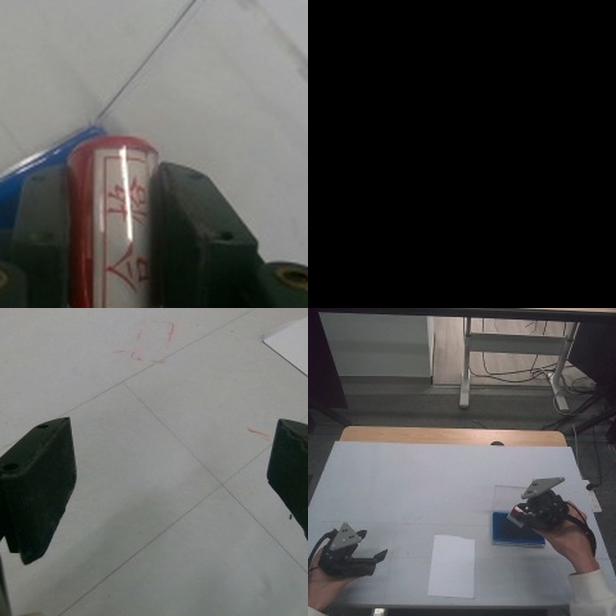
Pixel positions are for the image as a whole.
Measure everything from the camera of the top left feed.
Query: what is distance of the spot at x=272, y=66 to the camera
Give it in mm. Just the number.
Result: 272
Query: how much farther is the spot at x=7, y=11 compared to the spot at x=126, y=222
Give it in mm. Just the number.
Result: 151
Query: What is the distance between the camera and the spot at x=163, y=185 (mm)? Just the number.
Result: 93
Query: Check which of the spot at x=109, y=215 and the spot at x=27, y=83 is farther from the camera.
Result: spot at x=27, y=83
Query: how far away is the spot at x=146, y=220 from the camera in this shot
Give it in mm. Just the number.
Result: 91
